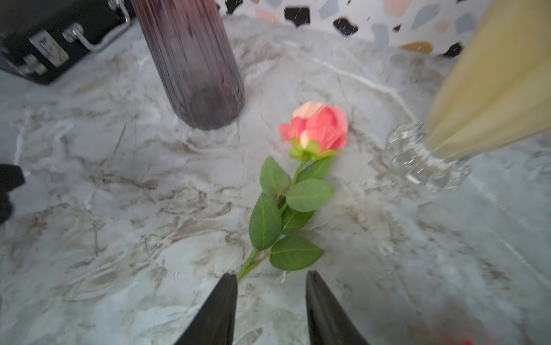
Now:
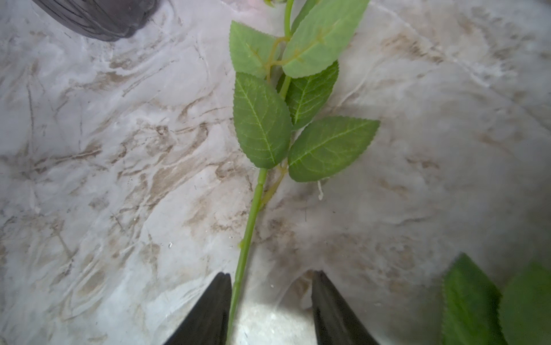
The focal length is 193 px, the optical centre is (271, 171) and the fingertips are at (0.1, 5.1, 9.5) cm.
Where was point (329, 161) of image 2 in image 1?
[293, 261]
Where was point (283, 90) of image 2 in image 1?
[282, 208]
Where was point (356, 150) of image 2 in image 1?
[308, 262]
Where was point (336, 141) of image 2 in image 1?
[300, 252]
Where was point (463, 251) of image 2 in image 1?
out of view
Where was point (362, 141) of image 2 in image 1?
[312, 258]
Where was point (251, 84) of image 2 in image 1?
[267, 201]
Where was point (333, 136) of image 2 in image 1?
[299, 248]
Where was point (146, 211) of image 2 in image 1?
[169, 242]
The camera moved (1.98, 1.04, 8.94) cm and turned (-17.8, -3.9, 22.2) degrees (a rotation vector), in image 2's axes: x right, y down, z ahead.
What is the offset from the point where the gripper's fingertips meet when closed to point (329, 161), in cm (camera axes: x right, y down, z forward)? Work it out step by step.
Same point in image 1: (293, 261)
Lens distortion: small, but non-square pixels can throw off triangulation
Estimated depth ≈ 9.7 cm
Right of the camera = (x - centre x) · depth / focal length = (329 - 271) · 9.7 / 193 = 2.9 cm
Down from the camera = (y - centre y) · depth / focal length = (161 - 171) · 9.7 / 193 = -0.5 cm
Offset = (right, down, depth) - fingertips = (2.9, -0.5, 9.7) - (0.1, 5.1, 9.5) = (2.8, -5.6, 0.2) cm
Would closing now pinch that exact spot? no
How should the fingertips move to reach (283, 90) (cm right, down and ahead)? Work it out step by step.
Same point in image 1: (282, 208)
Lens distortion: small, but non-square pixels can throw off triangulation
Estimated depth ≈ 11.9 cm
Right of the camera ≈ 0.7 cm
Down from the camera ≈ -4.7 cm
Offset = (right, down, depth) - fingertips = (0.7, -4.7, 11.9) - (0.1, 5.1, 9.5) = (0.6, -9.8, 2.4) cm
Would closing now pinch that exact spot? no
